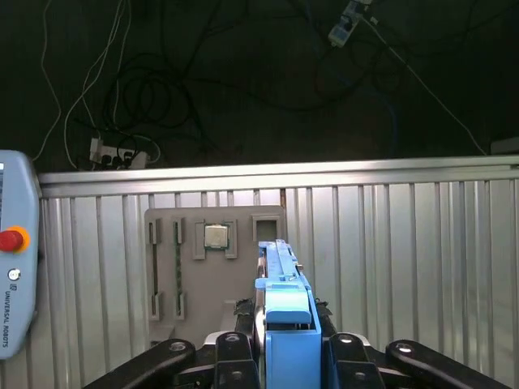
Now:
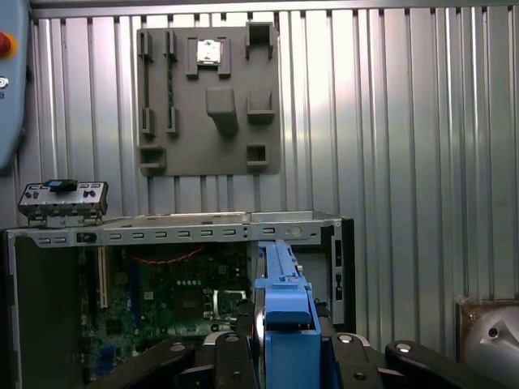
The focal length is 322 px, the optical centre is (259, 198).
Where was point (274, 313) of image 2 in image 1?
moved
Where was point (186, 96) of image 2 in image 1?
[193, 276]
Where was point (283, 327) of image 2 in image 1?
moved
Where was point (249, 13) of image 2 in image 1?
[255, 190]
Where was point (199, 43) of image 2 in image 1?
[207, 227]
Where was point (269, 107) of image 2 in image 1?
hidden
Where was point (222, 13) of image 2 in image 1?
[229, 191]
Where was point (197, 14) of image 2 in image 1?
[204, 192]
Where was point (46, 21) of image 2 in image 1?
[56, 200]
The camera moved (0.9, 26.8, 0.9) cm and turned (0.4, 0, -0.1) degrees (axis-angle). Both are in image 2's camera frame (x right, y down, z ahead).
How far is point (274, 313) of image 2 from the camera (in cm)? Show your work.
Same point in image 1: it moved, so can't triangulate
Estimated depth ≈ 11.8 cm
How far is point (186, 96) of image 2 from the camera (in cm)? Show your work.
Same point in image 1: (193, 276)
Lens distortion: small
Corrected for the turn = (193, 276) rotated by (-0.4, 0, 0.1) degrees = (193, 278)
Shift in y = 278 − 96 = 182 px
Pixels from centre = 278 − 198 = 80 px
Depth = (focal length × move down − pixels from centre × move ahead) / shift = (322 × 26.8 − 80 × 0.9) / 182 = (8629.6 − 72) / 182 = 8557.6 / 182 = 47.0 cm
